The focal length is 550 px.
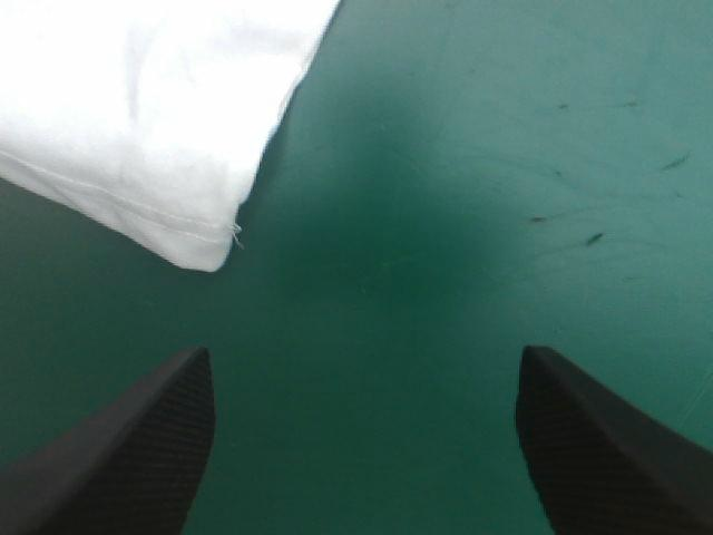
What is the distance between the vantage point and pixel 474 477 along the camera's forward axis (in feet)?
0.633

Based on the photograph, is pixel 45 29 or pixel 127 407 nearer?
pixel 127 407

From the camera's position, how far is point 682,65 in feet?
0.533

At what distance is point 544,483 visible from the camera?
10.7cm

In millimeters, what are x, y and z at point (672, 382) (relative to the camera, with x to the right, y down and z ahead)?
(105, 47, 184)

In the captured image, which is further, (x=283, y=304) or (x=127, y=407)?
(x=283, y=304)

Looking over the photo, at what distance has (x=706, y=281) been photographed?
17.6 centimetres

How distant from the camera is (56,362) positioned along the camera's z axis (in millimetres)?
189

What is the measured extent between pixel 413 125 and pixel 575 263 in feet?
0.222

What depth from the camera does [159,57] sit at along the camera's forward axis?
154 millimetres

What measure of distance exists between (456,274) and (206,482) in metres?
0.115

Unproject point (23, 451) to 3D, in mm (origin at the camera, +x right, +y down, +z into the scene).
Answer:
(-118, 75, 197)

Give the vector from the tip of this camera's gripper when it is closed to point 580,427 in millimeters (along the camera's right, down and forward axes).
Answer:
(36, -1, -30)

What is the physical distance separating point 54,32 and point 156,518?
0.431 ft

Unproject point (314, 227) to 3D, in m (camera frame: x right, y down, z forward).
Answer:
(-0.013, -0.004, 0.177)

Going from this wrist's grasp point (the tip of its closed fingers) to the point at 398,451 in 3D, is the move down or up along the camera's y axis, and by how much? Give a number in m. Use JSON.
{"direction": "down", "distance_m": 0.041}

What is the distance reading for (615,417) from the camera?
88mm

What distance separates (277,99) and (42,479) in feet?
0.364

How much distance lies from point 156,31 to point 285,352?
10.5 cm

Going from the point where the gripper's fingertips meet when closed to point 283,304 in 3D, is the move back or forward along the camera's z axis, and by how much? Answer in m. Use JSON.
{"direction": "forward", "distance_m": 0.060}

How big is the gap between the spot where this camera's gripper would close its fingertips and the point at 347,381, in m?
0.067

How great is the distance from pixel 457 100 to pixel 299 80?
0.048 meters

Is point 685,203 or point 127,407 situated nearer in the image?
point 127,407

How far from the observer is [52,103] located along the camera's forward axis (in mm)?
160

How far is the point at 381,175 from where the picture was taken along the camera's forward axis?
17.2 cm
